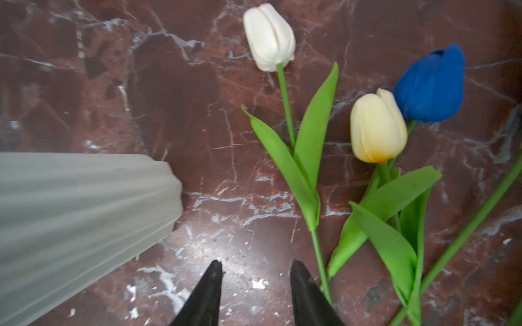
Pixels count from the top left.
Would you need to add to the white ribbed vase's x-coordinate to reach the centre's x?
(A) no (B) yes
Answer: B
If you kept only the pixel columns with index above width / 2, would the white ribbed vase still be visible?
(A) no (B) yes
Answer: A
